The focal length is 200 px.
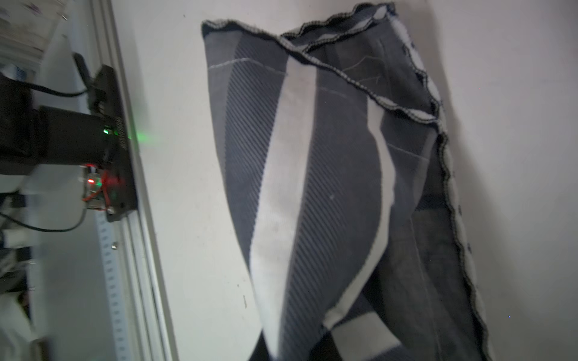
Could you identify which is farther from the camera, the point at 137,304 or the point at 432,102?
the point at 137,304

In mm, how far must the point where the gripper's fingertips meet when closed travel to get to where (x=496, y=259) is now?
102

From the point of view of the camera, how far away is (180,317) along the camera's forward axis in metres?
0.217

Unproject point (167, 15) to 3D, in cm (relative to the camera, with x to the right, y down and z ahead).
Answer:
(-13.0, -16.5, 21.7)

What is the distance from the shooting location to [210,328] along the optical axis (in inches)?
7.69

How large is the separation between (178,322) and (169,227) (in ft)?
0.315

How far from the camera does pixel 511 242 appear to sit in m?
0.096

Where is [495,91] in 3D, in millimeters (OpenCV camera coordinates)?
(99, -39, 97)

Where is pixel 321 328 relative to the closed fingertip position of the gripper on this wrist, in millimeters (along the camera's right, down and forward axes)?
(9, -11, -37)

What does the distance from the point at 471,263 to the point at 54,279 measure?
2.091 feet

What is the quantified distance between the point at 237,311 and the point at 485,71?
0.747ft

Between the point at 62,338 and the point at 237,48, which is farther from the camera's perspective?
the point at 62,338

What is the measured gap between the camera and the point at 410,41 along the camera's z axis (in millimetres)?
108

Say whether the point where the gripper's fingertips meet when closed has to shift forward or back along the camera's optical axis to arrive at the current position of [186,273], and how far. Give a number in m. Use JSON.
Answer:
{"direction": "forward", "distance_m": 0.117}

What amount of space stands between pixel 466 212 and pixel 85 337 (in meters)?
0.523

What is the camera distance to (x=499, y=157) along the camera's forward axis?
0.318 feet

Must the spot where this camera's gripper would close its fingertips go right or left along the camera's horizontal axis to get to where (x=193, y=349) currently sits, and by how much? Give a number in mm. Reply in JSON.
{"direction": "left", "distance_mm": 99}

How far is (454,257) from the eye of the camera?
0.337 feet

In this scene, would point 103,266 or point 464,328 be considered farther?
point 103,266

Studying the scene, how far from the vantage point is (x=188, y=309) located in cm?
21.1

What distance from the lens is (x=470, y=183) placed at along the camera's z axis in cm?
10.2

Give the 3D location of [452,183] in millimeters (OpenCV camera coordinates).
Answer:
(84, 2, 105)

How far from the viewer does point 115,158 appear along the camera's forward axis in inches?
10.07

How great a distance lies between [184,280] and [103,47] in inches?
12.98

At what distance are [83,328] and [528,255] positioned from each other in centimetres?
53.6

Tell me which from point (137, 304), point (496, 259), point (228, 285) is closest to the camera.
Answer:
point (496, 259)

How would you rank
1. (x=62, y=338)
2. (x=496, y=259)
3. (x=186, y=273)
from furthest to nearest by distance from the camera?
(x=62, y=338), (x=186, y=273), (x=496, y=259)
